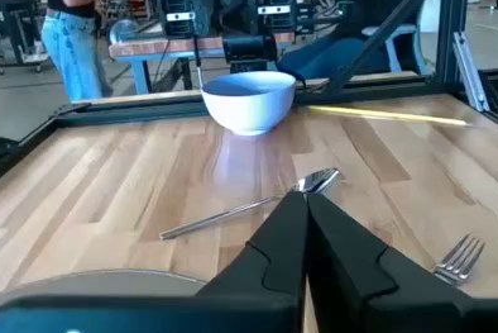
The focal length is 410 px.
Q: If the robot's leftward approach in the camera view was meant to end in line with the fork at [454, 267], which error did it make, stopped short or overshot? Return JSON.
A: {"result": "overshot"}
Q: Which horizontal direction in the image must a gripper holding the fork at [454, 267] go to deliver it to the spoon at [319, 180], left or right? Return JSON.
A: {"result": "left"}
